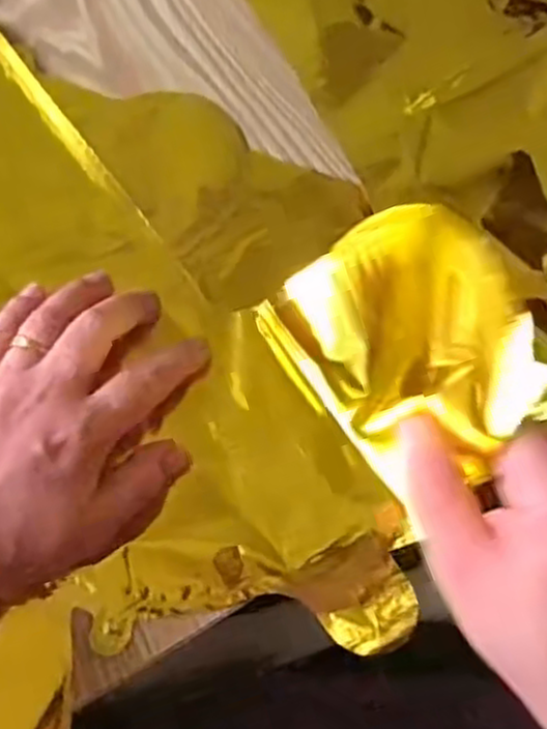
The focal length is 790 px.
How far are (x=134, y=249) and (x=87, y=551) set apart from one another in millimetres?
151

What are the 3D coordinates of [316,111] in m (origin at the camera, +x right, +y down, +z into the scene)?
(0.022, -0.134, 0.423)

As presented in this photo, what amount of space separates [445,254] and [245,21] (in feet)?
0.732

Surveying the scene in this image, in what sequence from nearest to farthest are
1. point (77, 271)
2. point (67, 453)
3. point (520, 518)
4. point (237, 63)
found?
point (520, 518), point (67, 453), point (77, 271), point (237, 63)

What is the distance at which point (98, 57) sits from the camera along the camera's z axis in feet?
1.392

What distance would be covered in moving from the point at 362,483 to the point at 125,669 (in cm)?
12.5

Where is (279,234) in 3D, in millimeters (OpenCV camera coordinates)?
(2, -65, 397)

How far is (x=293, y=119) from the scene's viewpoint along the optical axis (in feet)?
1.386

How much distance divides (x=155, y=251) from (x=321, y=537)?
0.158 metres

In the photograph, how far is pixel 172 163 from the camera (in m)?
0.403

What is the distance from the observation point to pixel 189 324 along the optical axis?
0.374 meters

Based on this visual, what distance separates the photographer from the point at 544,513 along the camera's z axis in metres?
0.271

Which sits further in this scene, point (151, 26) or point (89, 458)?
point (151, 26)

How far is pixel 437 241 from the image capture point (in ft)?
0.974

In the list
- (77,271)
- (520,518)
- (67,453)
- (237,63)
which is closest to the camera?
(520,518)

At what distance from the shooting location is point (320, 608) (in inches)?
13.05

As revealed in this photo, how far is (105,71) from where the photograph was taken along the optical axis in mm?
421

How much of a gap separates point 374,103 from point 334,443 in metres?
0.189

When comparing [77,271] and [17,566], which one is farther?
[77,271]

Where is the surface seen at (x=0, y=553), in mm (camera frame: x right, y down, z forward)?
(-104, 72, 288)

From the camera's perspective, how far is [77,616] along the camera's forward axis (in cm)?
32.1

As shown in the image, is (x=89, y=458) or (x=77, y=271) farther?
(x=77, y=271)

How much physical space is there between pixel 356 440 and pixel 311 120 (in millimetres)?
179
